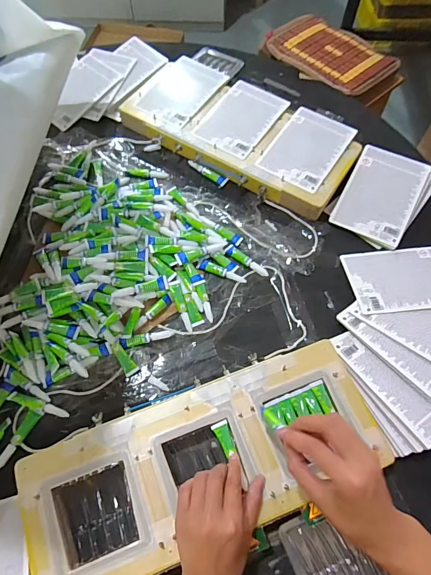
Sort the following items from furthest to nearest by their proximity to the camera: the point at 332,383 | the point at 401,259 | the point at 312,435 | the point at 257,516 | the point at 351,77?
the point at 351,77
the point at 401,259
the point at 332,383
the point at 257,516
the point at 312,435

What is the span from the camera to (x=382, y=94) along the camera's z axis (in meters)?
1.10

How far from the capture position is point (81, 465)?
17.06 inches

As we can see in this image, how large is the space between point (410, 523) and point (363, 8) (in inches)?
101.92

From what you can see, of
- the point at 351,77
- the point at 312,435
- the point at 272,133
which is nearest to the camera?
the point at 312,435

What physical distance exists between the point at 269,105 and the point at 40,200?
449mm

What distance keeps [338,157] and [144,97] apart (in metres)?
0.38

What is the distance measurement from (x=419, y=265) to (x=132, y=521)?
54.6 centimetres

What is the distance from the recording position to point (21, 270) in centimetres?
59.1

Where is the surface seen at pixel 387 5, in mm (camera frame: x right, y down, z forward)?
(889, -1462, 2020)

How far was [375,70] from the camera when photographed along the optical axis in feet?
3.48

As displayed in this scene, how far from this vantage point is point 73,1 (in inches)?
82.97

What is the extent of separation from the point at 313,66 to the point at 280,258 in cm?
76.7

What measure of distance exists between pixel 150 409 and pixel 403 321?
0.37m

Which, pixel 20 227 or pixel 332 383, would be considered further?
pixel 20 227

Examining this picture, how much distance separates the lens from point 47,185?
67.2 cm

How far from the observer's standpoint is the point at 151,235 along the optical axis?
58.5 centimetres

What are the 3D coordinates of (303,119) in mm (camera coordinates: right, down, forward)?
(160, -303, 693)

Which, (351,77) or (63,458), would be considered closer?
(63,458)

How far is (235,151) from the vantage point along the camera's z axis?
26.05 inches

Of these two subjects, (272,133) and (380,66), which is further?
(380,66)

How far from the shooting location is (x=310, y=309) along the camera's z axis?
57.1cm

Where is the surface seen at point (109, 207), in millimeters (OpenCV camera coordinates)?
(-175, -130, 612)
